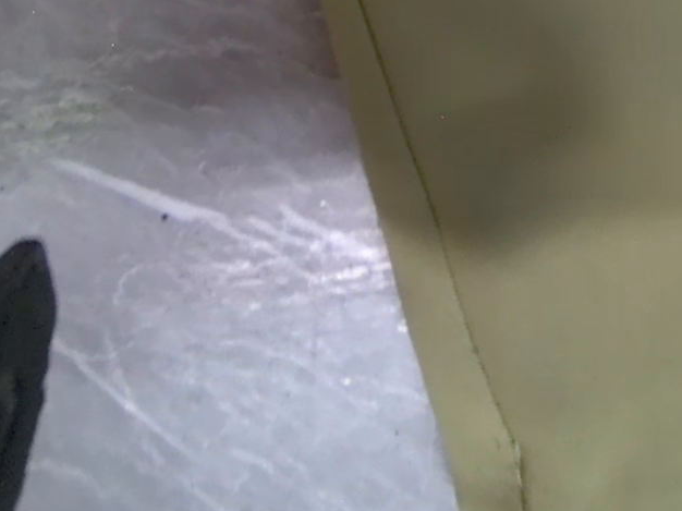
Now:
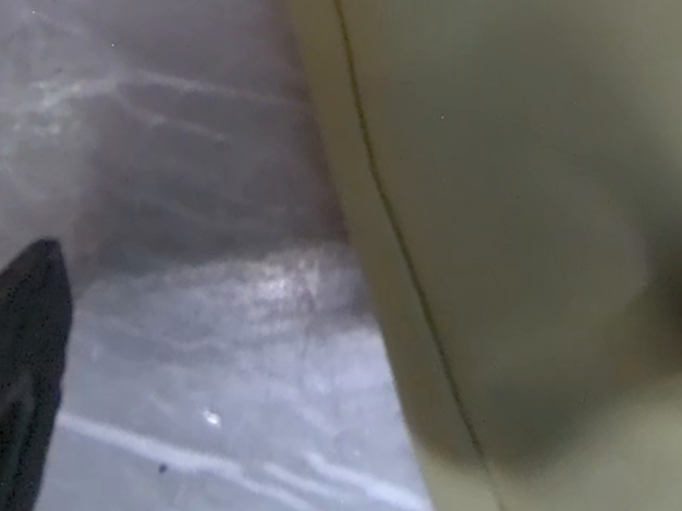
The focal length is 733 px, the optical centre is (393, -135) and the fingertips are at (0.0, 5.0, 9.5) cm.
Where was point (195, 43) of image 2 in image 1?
out of view
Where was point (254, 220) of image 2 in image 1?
[244, 7]
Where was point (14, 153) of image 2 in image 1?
out of view
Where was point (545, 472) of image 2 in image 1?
[494, 248]
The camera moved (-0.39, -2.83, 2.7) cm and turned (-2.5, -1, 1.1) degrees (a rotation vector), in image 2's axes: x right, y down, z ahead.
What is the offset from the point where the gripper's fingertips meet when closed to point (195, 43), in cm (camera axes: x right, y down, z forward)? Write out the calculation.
Match in image 1: out of view, so can't triangulate
Depth: about 9.9 cm
Right of the camera = (x - centre x) * depth / focal length = (195 - 393) * 9.9 / 733 = -2.7 cm
Down from the camera = (y - centre y) * depth / focal length = (43 - (-135)) * 9.9 / 733 = 2.4 cm
From the fingertips = (right, down, depth) - fingertips = (-2.7, 2.4, 9.9) - (0.0, 5.0, 9.5) = (-2.7, -2.6, 0.4) cm
Would the fingertips close on that exact spot? no
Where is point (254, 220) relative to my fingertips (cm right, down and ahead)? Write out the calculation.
Match in image 1: (244, 7)
Lens distortion: small
With the camera's turn undone = (244, 7) rotated by (2.5, 1, -1.1) degrees = (261, -24)
Parallax in y = -24 - 220 = -244 px
Pixels from centre = -24 - (-135) = 111 px
Depth = (focal length * move down - pixels from centre * move ahead) / parallax = (733 * (-2.83) - 111 * 2.7) / (-244) = (-2074.39 - 299.7) / (-244) = -2374.09 / (-244) = 9.7 cm
Right of the camera: about -1.8 cm
Down from the camera: about 4.4 cm
From the fingertips = (right, down, depth) - fingertips = (-1.8, 4.4, 9.7) - (0.0, 5.0, 9.5) = (-1.8, -0.6, 0.2) cm
Would the fingertips close on that exact spot? yes
